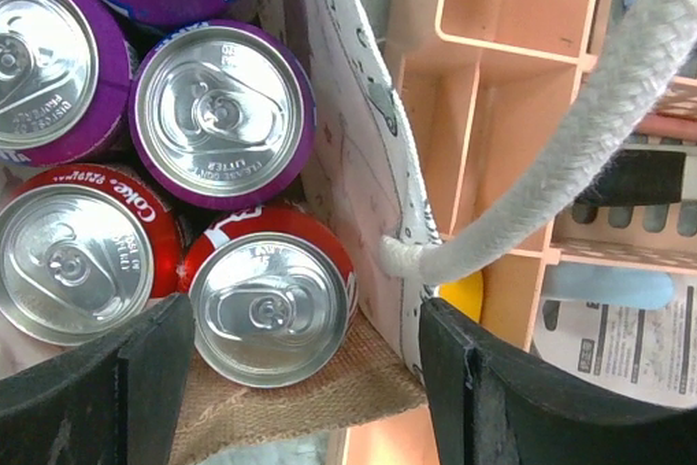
Q: remaining end effector advance to the red can at (84, 247)?
(1) 3 centimetres
(2) 4 centimetres
A: (1)
Q: Sideways move to line up with the red can at (84, 247), please.
(1) 8 centimetres left
(2) 8 centimetres right
A: (1)
Q: Would the gripper have to move left or right to meet the purple can at (223, 110)?
(1) right
(2) left
A: (2)
Q: Along the approach direction, how far is the purple can at (223, 110) past the fingertips?
(1) 2 centimetres
(2) 4 centimetres
(3) 6 centimetres
A: (3)
